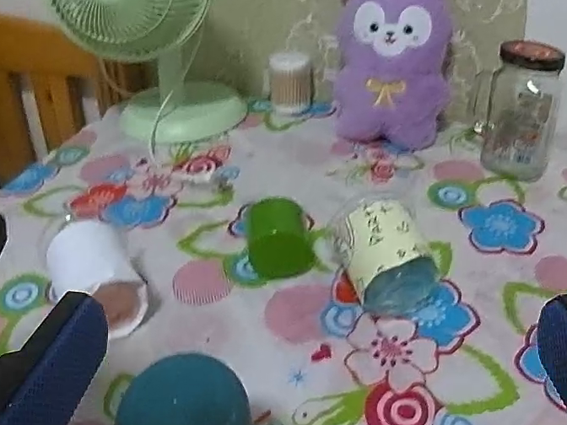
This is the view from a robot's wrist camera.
To move the purple plush at pixel <392, 89> closer to the middle of the picture, which way would it have to go, left or right?
(A) left (B) right
=> A
Pushed sideways the long way to the frame's border, which border does the purple plush at pixel <392, 89> hit, left or right?
(A) left (B) right
=> A
A laser rangefinder at the camera fires one pulse that strikes both the green cup at pixel <280, 250> and the purple plush at pixel <392, 89>. Does the reflection off the green cup at pixel <280, 250> come back later?
(A) yes (B) no
=> B
Would placing the green cup at pixel <280, 250> require less free space than placing the purple plush at pixel <392, 89>?
(A) yes (B) no
=> A
Would a photo of the green cup at pixel <280, 250> taken from the same distance as one of the purple plush at pixel <392, 89> show it smaller?
(A) no (B) yes
=> B
